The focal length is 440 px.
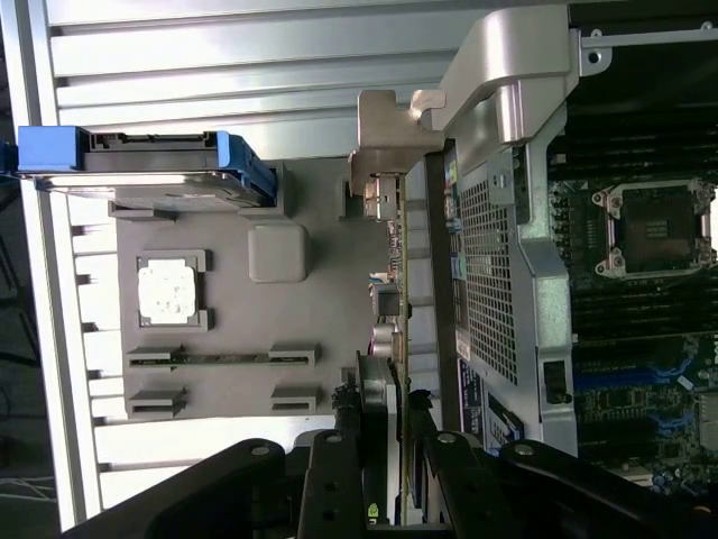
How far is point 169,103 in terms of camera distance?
35.6 cm

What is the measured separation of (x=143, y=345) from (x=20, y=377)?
1.149 m

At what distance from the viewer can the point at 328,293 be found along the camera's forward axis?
36.0cm

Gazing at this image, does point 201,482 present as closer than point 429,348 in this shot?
Yes

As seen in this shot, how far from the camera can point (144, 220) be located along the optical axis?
0.338 metres

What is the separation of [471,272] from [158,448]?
29.6cm

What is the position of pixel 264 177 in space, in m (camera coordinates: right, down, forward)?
(-0.058, -0.061, 0.275)

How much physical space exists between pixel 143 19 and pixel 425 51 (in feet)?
0.751

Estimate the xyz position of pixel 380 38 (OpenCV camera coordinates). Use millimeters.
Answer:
(19, -190, 353)

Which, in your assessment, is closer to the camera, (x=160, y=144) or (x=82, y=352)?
(x=160, y=144)

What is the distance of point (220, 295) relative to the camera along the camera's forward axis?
14.05 inches

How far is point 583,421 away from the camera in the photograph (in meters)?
0.357

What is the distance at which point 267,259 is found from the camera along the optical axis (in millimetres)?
217

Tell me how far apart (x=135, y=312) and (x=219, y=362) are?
0.079 meters

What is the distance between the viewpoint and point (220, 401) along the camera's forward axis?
1.186 feet

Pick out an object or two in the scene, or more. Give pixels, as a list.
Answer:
- gpu (396, 281)

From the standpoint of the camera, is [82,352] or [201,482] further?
[82,352]

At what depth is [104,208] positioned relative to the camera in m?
0.359
